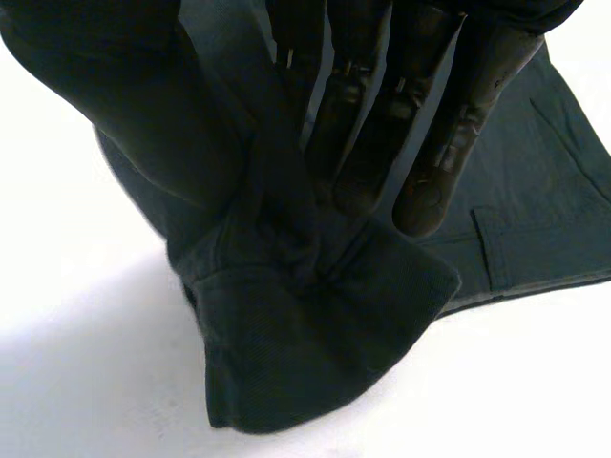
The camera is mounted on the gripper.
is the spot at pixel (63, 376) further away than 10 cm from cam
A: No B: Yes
B
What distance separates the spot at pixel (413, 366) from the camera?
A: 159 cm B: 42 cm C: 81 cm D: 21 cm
D
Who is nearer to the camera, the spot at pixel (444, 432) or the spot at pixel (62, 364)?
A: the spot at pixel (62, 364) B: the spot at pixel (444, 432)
A
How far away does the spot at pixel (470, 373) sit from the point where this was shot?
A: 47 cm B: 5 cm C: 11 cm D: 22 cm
D
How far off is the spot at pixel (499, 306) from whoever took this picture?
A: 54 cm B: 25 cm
B
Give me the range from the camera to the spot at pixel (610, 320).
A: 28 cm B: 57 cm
A
